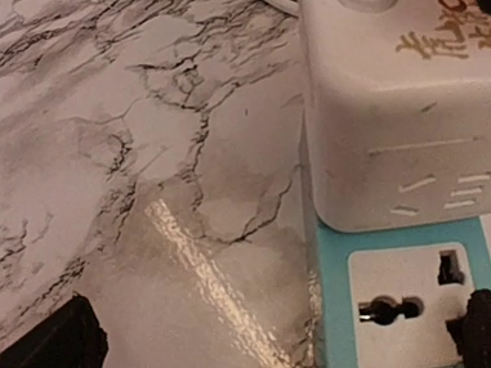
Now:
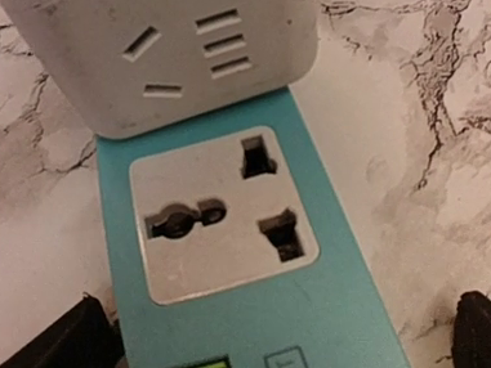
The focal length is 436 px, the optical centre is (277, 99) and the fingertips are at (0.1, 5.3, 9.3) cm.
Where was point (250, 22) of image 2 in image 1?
out of view
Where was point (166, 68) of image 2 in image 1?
[420, 198]
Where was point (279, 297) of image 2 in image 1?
out of view
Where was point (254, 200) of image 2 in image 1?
[445, 303]
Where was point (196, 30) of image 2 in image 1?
[458, 180]
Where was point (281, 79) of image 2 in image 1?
[483, 212]
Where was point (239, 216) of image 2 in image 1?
[433, 315]
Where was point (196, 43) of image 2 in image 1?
[451, 187]
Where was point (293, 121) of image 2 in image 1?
[479, 243]
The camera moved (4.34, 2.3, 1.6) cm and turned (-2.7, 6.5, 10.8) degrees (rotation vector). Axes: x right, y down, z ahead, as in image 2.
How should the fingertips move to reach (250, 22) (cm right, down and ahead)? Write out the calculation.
Same point in image 1: out of view, so can't triangulate
Depth ≈ 8.1 cm
Right of the camera = (x − centre x) × depth / focal length = (250 − 277) × 8.1 / 436 = -0.5 cm
Down from the camera = (y − centre y) × depth / focal length = (22 − 99) × 8.1 / 436 = -1.4 cm
From the fingertips = (right, down, depth) − fingertips = (-0.5, -1.4, 8.1) − (0.1, 5.3, 9.3) = (-0.6, -6.7, -1.2) cm
Between the fingers? no
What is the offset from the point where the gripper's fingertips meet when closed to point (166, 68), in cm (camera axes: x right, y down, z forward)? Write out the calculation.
Same point in image 1: (420, 198)
Lens distortion: large, but it has little effect on this depth
Corrected for the turn = (420, 198) rotated by (2.7, -6.5, -10.8) degrees = (380, 151)
Disparity in x = 380 − 166 = 214 px
Pixels from centre = 380 − 277 = 103 px
Depth = (focal length × move right − pixels from centre × move ahead) / disparity = (436 × 4.34 − 103 × 1.6) / 214 = (1892.24 − 164.8) / 214 = 1727.44 / 214 = 8.1 cm
Right of the camera = (x − centre x) × depth / focal length = (166 − 277) × 8.1 / 436 = -2.1 cm
Down from the camera = (y − centre y) × depth / focal length = (68 − 99) × 8.1 / 436 = -0.6 cm
From the fingertips = (right, down, depth) − fingertips = (-2.1, -0.6, 8.1) − (0.1, 5.3, 9.3) = (-2.2, -5.9, -1.2) cm
Between the fingers? no
